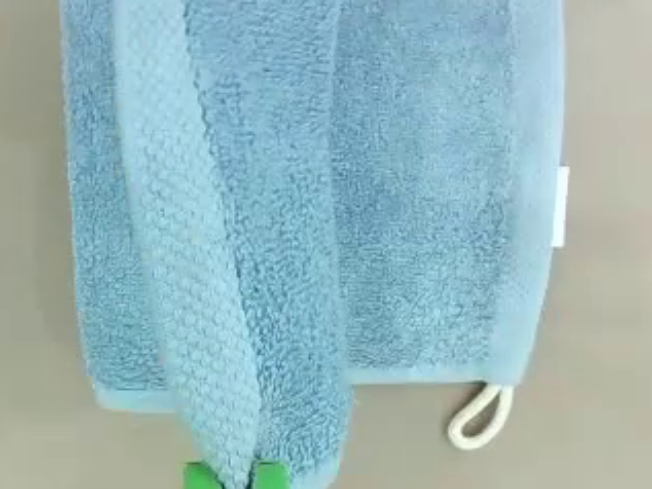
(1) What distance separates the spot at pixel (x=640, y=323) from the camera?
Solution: Depth: 30.1 centimetres.
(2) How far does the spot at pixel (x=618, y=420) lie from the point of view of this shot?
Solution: Estimated at 30.9 centimetres.
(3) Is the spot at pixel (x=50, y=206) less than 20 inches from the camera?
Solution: Yes.
